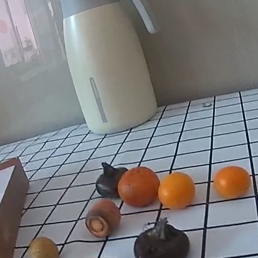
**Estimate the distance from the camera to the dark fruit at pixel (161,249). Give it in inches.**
9.5 inches.

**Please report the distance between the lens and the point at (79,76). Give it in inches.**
22.6 inches.

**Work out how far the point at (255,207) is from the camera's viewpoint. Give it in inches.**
11.1 inches.

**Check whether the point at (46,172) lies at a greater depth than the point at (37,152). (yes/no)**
No.

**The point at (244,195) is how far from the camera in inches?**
12.0 inches.

